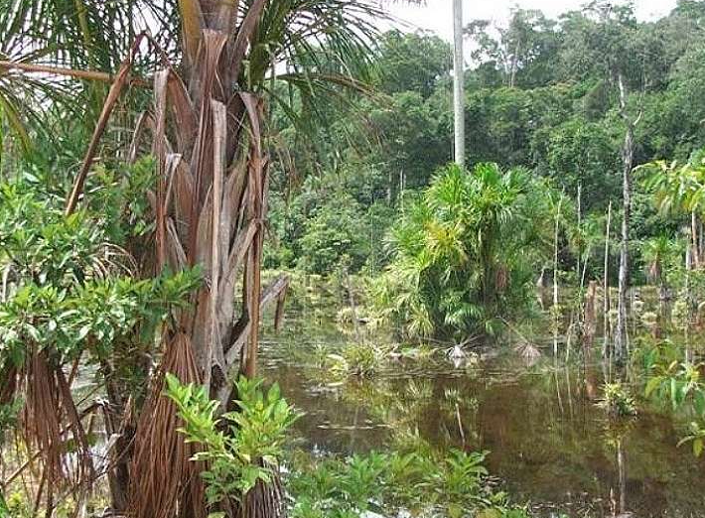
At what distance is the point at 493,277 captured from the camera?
37.3 feet

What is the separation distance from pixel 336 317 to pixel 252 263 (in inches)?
517

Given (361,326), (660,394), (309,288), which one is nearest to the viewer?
(660,394)

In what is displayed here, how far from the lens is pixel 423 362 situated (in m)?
10.4

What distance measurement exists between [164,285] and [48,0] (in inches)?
49.9

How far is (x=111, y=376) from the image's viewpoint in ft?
7.76

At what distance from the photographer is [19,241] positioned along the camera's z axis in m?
1.99

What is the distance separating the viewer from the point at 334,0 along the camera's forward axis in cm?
289

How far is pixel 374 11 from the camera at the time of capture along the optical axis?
2.94 metres

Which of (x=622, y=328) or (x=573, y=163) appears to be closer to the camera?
(x=622, y=328)

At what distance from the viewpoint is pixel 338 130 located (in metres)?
3.22

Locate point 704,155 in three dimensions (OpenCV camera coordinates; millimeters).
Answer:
(1287, -379, 2717)

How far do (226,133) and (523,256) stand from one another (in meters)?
9.60

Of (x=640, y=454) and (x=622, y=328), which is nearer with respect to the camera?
(x=640, y=454)

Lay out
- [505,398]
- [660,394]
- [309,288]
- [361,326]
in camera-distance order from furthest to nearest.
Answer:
1. [309,288]
2. [361,326]
3. [505,398]
4. [660,394]

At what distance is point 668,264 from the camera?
55.9ft

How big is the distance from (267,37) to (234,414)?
147cm

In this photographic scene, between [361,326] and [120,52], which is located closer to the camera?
[120,52]

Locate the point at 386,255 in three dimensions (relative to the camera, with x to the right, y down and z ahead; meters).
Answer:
(0.81, -0.08, 17.62)

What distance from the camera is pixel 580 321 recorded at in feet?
44.1

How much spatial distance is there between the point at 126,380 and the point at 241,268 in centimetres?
60

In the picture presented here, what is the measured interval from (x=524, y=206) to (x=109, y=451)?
9432 mm

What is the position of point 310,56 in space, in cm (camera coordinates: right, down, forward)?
(-17, -82, 299)
